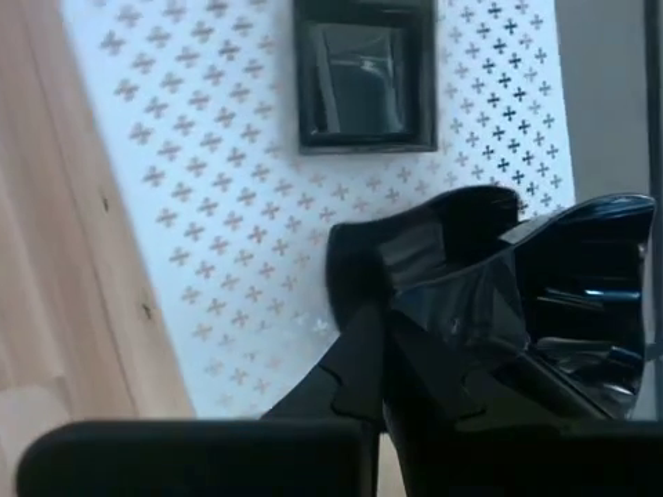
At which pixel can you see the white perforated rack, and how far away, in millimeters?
(202, 207), 178 millimeters

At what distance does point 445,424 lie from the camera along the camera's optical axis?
0.199 feet

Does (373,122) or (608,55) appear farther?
(608,55)

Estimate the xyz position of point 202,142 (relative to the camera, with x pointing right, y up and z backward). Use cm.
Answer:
(-5.0, 4.1, -17.5)

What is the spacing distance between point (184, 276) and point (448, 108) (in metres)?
0.140

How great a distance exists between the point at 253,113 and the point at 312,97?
0.081ft

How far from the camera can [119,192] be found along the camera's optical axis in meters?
0.169

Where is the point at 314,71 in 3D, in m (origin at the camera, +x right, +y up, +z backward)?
(-0.007, 0.070, -0.179)

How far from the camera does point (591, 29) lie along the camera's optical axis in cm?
144.9

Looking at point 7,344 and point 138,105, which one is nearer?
point 138,105

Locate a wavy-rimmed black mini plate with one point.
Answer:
(573,304)

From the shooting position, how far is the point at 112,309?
29.8 centimetres

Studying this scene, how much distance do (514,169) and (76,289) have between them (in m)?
0.272

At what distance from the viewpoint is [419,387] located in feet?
0.235

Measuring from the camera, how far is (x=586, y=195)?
1529 millimetres

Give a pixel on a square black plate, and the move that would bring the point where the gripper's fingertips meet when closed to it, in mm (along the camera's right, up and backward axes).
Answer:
(366, 89), offset (2, 86, -81)

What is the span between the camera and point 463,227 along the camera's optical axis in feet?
0.593

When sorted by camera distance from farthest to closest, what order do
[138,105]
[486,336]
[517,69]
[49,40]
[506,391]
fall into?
[49,40], [517,69], [138,105], [486,336], [506,391]

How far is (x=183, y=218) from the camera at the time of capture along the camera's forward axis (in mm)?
176

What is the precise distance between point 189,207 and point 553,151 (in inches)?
7.29
